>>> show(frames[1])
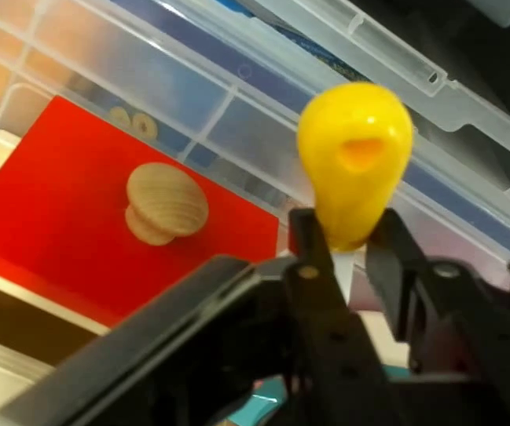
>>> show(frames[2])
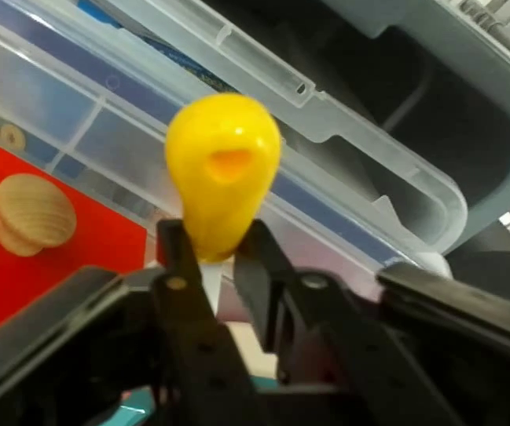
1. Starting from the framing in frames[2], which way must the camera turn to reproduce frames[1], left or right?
left
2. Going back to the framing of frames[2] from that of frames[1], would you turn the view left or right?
right
